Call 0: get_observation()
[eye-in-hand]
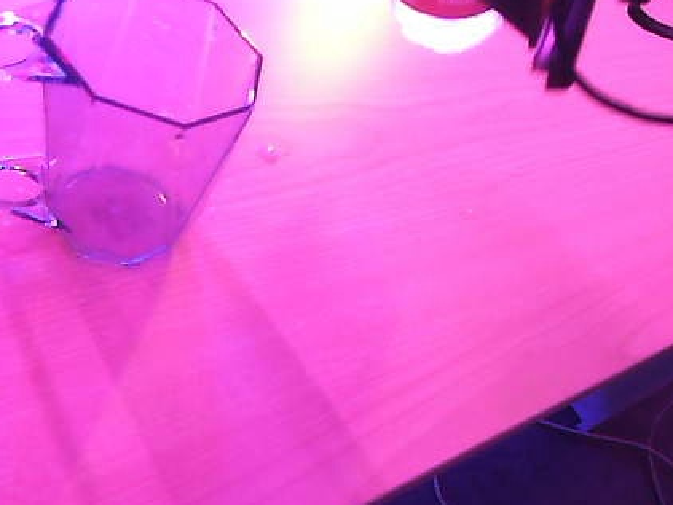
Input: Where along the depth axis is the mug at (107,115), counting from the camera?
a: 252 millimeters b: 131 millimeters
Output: a
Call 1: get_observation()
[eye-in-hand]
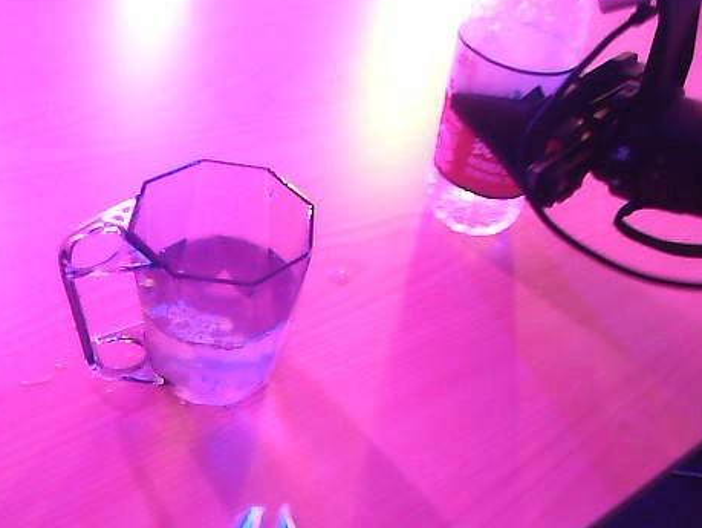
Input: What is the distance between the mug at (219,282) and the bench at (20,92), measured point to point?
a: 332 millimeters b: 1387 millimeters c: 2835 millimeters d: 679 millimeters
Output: a
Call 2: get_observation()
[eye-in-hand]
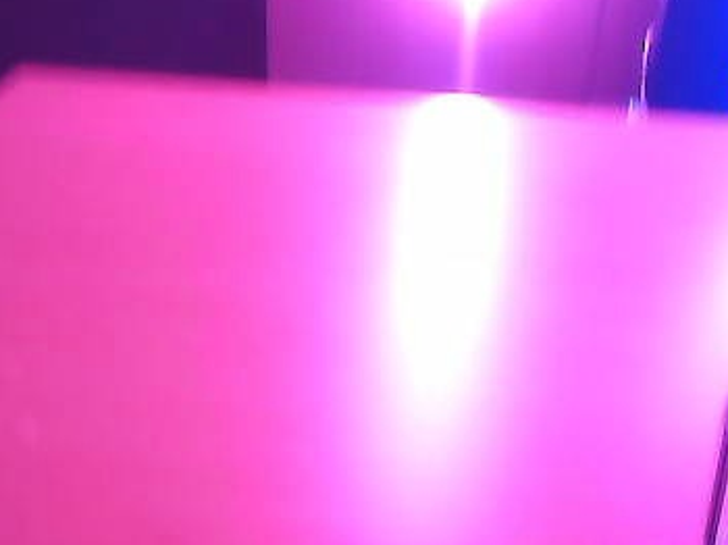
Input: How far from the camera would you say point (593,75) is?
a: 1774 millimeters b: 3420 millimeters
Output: a
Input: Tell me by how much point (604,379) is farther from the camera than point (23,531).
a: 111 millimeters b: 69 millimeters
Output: a
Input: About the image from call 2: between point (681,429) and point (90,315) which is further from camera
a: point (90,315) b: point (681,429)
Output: a
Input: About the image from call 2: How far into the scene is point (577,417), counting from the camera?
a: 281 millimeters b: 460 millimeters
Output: b
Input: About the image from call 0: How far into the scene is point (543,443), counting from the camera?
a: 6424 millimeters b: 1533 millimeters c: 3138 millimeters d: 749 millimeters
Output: b
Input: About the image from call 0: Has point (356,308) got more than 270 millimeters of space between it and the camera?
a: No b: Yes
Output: b
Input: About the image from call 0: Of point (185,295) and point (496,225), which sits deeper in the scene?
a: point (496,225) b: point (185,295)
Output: a
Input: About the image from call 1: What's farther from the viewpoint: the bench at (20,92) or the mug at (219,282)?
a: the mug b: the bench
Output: b
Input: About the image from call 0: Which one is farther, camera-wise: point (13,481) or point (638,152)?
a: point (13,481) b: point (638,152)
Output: b
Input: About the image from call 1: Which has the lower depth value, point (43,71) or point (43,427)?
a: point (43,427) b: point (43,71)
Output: a
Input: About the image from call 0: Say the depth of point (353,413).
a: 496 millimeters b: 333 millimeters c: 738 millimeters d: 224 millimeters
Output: b
